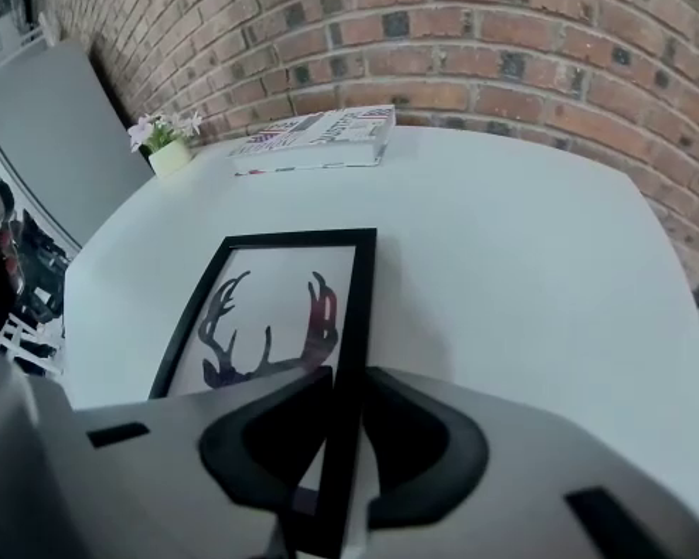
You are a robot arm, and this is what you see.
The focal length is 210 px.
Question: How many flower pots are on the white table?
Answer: There is one flower pot on the table.

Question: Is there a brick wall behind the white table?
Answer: Yes, there is.

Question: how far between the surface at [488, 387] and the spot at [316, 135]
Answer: Between the surface at [488, 387] and the spot at [316, 135], the distance is 34.7 cm.

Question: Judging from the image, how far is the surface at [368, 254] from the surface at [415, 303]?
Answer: In the real scene, the surface at [368, 254] and the surface at [415, 303] are separated by 5.3 cm, point to point.

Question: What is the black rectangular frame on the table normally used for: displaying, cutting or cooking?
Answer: Displaying

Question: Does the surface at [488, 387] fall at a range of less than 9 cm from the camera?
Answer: no

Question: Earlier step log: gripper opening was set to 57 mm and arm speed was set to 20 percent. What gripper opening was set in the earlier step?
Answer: The gripper opening was set to 57 mm.

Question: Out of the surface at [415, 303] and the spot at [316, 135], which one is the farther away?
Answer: For the surface at [415, 303] versus the spot at [316, 135], the deeper object is the spot at [316, 135].

